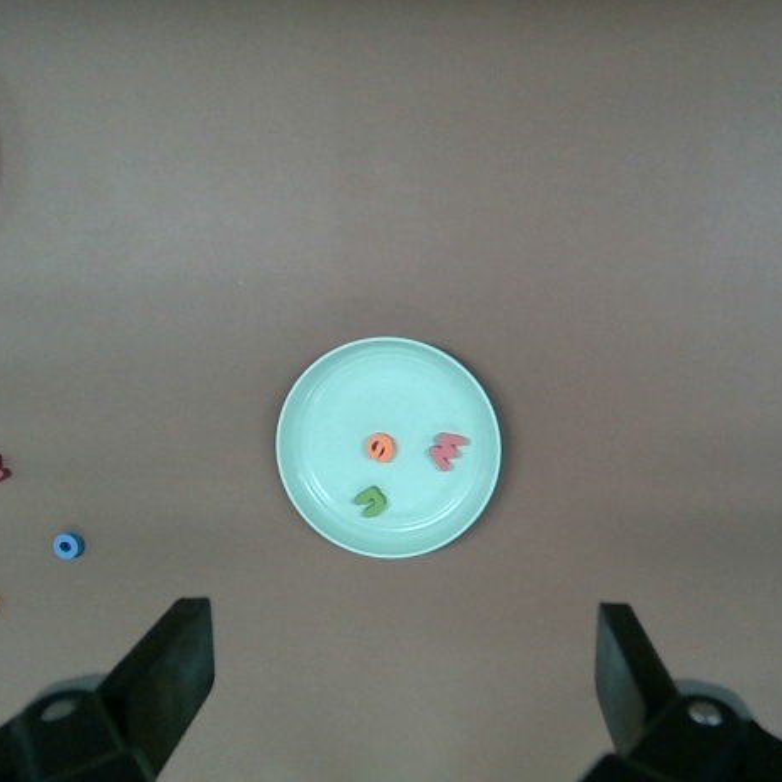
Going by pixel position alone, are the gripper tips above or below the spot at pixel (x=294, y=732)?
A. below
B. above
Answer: B
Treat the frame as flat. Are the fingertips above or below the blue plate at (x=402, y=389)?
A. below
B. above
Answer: A
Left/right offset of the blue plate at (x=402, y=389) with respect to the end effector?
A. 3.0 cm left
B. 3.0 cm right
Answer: A
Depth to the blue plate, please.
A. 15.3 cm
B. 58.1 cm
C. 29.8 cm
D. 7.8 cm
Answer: B
